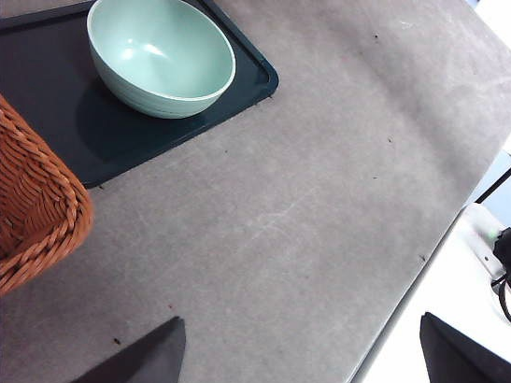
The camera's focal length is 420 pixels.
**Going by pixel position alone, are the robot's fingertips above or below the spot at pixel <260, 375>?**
Above

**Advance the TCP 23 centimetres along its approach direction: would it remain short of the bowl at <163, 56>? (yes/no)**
Yes

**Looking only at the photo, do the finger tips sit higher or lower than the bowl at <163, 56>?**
Lower

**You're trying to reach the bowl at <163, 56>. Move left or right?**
Left

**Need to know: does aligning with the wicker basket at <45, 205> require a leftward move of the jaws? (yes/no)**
Yes

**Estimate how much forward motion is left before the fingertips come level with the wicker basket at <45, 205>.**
About 149 millimetres

